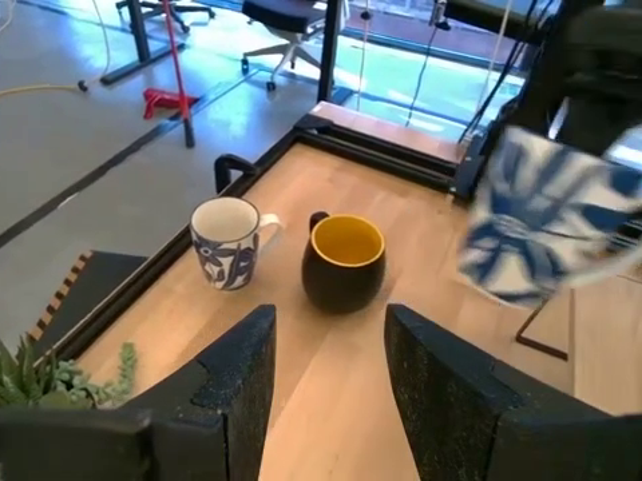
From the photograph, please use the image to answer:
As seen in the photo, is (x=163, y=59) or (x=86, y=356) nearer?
(x=86, y=356)

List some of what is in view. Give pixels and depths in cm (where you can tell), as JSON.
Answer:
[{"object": "yellow-lined mug", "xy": [344, 261]}, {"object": "patterned mug", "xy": [228, 241], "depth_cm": 52.9}]

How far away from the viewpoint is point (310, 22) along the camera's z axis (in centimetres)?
264.0

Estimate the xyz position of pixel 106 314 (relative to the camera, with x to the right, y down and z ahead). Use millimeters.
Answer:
(-271, 94, 524)

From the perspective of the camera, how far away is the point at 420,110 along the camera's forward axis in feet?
9.294

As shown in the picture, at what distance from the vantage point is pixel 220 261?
52.5 centimetres

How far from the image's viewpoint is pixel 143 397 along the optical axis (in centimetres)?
6.0

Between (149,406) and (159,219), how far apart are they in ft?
6.529

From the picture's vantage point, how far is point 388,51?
345.5 cm

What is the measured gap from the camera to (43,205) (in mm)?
1899

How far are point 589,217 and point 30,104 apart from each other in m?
3.039

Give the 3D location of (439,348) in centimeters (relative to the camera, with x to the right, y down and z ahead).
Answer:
(2.2, 2.0, 8.1)

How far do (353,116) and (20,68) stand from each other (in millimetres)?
2944

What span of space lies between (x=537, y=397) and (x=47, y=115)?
2969 mm

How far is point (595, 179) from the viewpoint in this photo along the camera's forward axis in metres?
0.254

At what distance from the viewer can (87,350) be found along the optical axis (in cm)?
50.0

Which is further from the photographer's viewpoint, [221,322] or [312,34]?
[312,34]

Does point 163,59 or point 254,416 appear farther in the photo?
point 163,59
